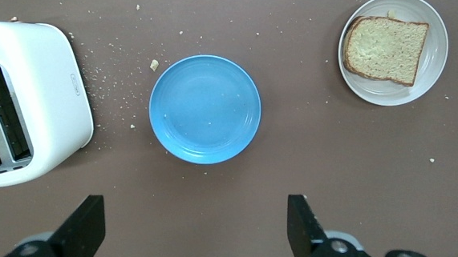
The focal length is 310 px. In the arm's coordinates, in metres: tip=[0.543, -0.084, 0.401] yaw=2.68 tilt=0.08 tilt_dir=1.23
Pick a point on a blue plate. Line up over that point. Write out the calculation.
Blue plate: at (204, 98)
Where the gripper would land: (209, 82)
Offset right in the picture: about -0.009 m
Offset up in the picture: about -0.030 m
Picture right, in the arm's axes = (cos(yaw), sin(yaw)) = (cos(2.68), sin(2.68)) = (-0.895, 0.445)
Picture up, in the arm's axes = (-sin(yaw), cos(yaw)) = (-0.445, -0.895)
Move = offset right * picture right + offset up * picture up = -0.009 * (-0.895, 0.445) + (-0.030) * (-0.445, -0.895) = (0.021, 0.023) m
Target = tip + move = (0.543, -0.084) + (0.021, 0.023) = (0.564, -0.061) m
Distance to move = sqrt(0.021^2 + 0.023^2) = 0.031 m
Lined up already (within 0.02 m)? 0.031 >= 0.02, so no
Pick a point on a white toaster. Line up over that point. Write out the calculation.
White toaster: at (20, 66)
Where the gripper would land: (209, 82)
Offset right in the picture: about -0.240 m
Offset up in the picture: about 0.051 m
Picture right, in the arm's axes = (cos(yaw), sin(yaw)) = (cos(2.68), sin(2.68)) = (-0.895, 0.445)
Picture up, in the arm's axes = (-sin(yaw), cos(yaw)) = (-0.445, -0.895)
Move = offset right * picture right + offset up * picture up = -0.240 * (-0.895, 0.445) + 0.051 * (-0.445, -0.895) = (0.192, -0.152) m
Target = tip + move = (0.543, -0.084) + (0.192, -0.152) = (0.735, -0.236) m
Distance to move = sqrt(0.192^2 + (-0.152)^2) = 0.245 m
Lined up already (within 0.02 m)? 0.245 >= 0.02, so no
